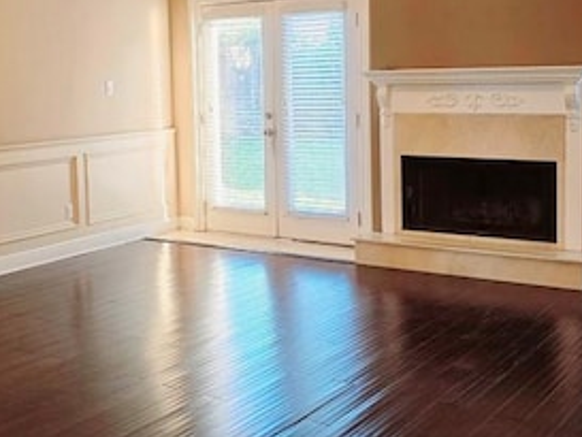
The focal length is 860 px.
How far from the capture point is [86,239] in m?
7.21

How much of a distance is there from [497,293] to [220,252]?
7.57 ft

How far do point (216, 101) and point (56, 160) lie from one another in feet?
5.43

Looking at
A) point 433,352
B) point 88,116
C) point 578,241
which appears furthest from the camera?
point 88,116

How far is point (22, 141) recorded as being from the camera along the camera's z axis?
6.51 meters

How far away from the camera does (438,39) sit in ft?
20.7

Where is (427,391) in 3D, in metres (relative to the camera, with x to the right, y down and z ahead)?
(0.62, 0.79, 4.14)

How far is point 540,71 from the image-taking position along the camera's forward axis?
5837mm

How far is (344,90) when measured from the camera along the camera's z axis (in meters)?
6.97

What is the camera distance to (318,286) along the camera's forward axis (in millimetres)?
6036

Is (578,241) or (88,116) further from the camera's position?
(88,116)

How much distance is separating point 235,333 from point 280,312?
51cm

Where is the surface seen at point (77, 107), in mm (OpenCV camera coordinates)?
(-1790, -929, 7011)

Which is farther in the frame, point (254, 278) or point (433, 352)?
point (254, 278)

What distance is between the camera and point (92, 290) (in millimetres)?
5935

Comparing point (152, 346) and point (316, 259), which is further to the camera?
point (316, 259)

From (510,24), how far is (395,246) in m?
1.80

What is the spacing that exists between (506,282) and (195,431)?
10.4 feet

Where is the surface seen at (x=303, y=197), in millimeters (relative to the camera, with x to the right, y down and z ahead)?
(95, -190, 7370)

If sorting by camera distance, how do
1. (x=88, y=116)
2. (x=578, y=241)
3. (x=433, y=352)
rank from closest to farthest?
(x=433, y=352)
(x=578, y=241)
(x=88, y=116)

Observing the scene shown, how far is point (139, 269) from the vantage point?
6.56m

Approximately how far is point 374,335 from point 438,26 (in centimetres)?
252

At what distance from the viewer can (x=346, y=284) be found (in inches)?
240
